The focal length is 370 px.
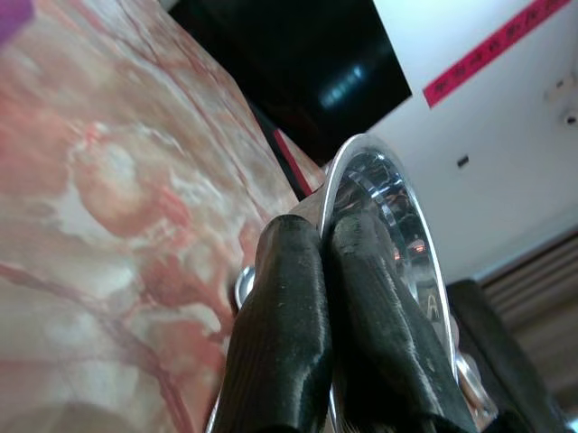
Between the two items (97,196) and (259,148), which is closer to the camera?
(97,196)

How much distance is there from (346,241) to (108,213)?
0.658 feet

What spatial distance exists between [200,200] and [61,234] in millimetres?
167

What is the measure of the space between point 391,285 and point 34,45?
353mm

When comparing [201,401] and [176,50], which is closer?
[201,401]

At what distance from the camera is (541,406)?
2.946 feet

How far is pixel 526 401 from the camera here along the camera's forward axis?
2.926ft

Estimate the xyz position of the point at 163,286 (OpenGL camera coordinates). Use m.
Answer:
(-0.081, -0.042, -0.231)

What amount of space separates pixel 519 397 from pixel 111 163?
1.044 meters

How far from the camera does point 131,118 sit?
1.126 feet

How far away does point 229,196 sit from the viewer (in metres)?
0.422

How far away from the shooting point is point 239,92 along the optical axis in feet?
2.868

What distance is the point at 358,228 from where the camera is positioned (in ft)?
0.287

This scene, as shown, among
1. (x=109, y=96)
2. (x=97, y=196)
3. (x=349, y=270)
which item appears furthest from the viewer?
(x=109, y=96)

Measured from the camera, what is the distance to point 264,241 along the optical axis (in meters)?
0.088

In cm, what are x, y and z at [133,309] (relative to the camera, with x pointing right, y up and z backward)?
(-8.6, -4.9, -20.0)

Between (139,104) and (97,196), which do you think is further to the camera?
(139,104)

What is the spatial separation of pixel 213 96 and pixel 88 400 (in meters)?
0.596

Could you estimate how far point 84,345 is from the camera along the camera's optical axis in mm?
163

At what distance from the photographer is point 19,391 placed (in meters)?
0.132

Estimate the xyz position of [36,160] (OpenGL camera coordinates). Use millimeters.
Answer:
(-150, 35, -214)

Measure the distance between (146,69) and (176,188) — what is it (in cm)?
23.8

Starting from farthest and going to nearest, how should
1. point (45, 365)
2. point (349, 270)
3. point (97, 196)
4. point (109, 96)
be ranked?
point (109, 96)
point (97, 196)
point (45, 365)
point (349, 270)
